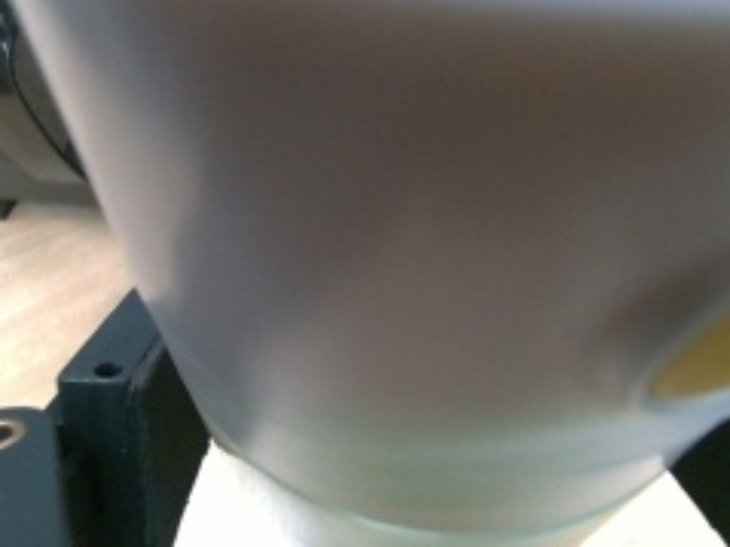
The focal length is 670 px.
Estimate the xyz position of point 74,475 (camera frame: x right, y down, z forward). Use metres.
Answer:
(-0.032, 0.022, 0.072)

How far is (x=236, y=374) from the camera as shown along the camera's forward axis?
0.213 feet

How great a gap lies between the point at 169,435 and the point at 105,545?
14 millimetres

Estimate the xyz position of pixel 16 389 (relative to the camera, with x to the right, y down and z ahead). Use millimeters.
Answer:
(-111, 37, 208)

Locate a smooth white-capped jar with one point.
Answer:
[496,200]

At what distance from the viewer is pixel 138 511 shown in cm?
7.7

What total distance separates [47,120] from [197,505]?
0.116 metres

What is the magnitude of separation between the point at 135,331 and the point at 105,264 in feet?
0.547

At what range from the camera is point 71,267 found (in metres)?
0.237

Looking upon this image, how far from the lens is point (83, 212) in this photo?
0.252m

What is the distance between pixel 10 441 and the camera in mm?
68

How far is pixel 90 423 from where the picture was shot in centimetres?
7.4

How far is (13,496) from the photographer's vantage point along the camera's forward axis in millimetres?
61

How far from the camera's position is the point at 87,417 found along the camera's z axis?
7.4 cm

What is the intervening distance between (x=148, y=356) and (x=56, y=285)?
6.88 inches
